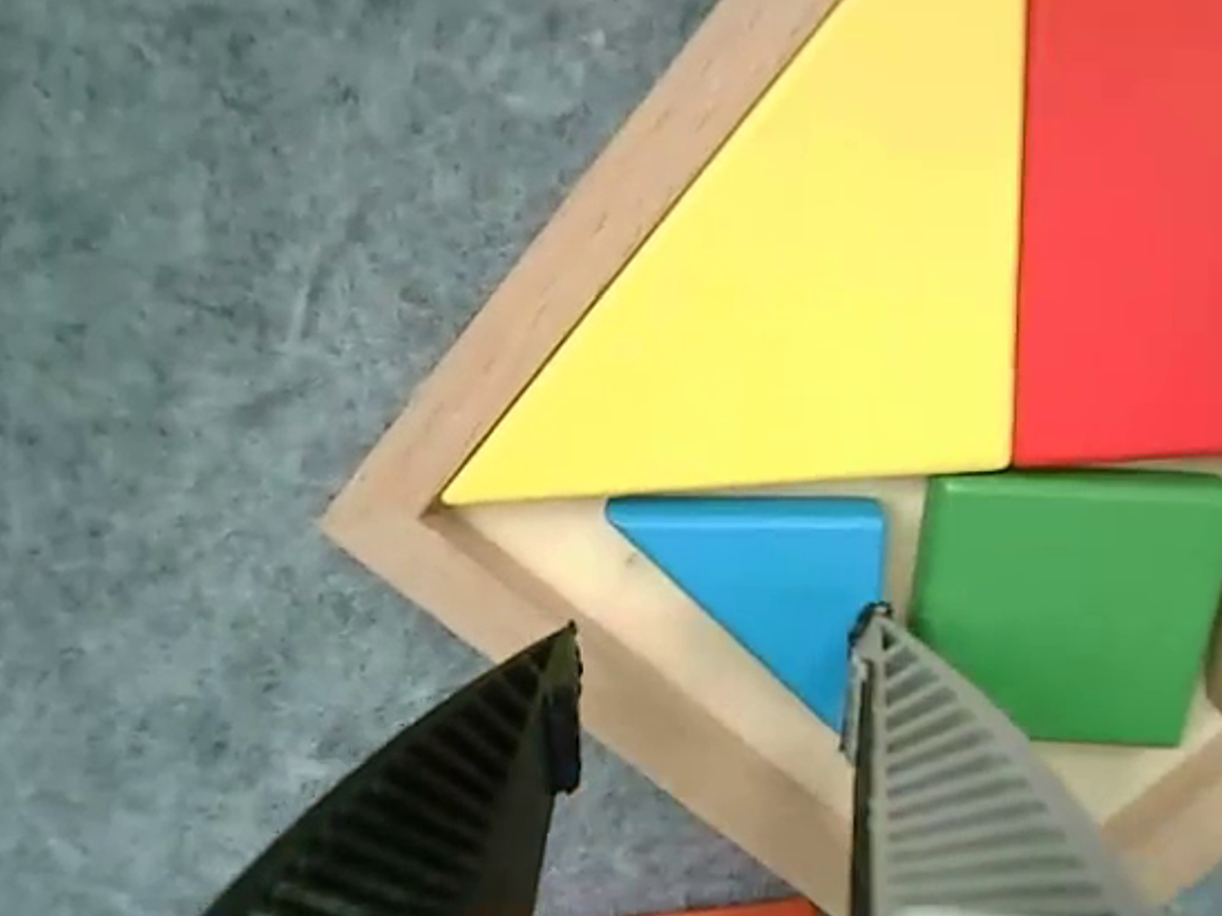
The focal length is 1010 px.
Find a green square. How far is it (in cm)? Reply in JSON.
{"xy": [1071, 584], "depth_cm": 12.2}
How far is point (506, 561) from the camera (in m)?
0.134
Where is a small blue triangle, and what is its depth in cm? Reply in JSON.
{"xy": [783, 568], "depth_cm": 12.7}
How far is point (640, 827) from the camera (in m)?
0.152
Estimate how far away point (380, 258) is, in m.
0.126
